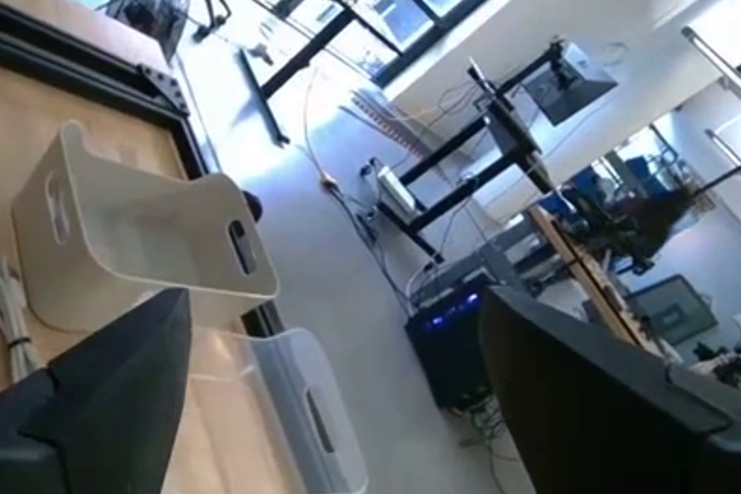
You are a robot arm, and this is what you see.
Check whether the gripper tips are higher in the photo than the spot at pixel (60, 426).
Yes.
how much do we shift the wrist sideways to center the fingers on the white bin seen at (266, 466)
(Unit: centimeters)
Should be 2.9 centimeters left.
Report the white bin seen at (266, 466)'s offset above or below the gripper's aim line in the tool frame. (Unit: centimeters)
It's 31.9 centimeters down in the gripper's frame.
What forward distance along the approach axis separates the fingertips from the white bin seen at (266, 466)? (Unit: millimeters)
Close to 294 millimeters.
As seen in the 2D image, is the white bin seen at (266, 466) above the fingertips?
No.
